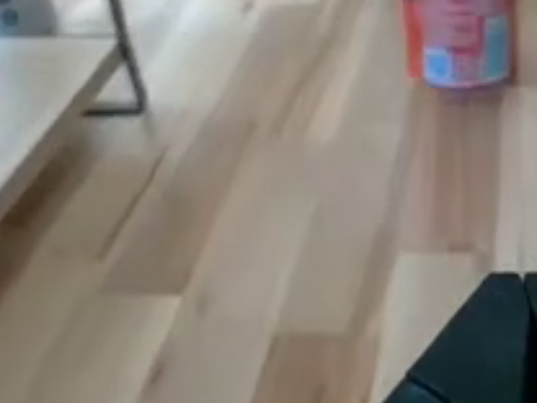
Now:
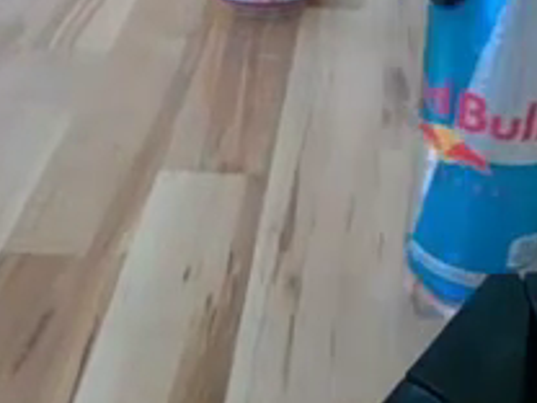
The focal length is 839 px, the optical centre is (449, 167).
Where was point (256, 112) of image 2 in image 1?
[474, 192]
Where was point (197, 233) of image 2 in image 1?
[439, 310]
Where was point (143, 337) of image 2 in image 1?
out of view
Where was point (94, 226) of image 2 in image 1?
[348, 305]
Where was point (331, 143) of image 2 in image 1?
out of view
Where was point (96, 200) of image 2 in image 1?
[346, 281]
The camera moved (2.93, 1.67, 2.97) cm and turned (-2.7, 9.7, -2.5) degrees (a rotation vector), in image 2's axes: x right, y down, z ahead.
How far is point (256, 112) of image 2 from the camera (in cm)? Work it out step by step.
Match in image 1: (474, 192)
Lens distortion: small
Without the rotation = (474, 192) rotated by (2.7, -9.7, 2.5) degrees = (331, 150)
Shift in x = 331 - 256 = 75 px
Pixels from centre = 331 - 449 = -118 px
Depth = (focal length * move right - pixels from centre * move ahead) / shift = (839 * 2.93 - (-118) * 2.97) / 75 = (2458.27 - (-350.46)) / 75 = 2808.73 / 75 = 37.4 cm
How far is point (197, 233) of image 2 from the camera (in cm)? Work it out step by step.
Match in image 1: (439, 310)
Lens distortion: small
Without the rotation = (439, 310) rotated by (2.7, -9.7, 2.5) degrees = (290, 268)
Shift in x = 290 - 197 = 93 px
Pixels from centre = 290 - 449 = -159 px
Depth = (focal length * move right - pixels from centre * move ahead) / shift = (839 * 2.93 - (-159) * 2.97) / 93 = (2458.27 - (-472.23)) / 93 = 2930.5 / 93 = 31.5 cm
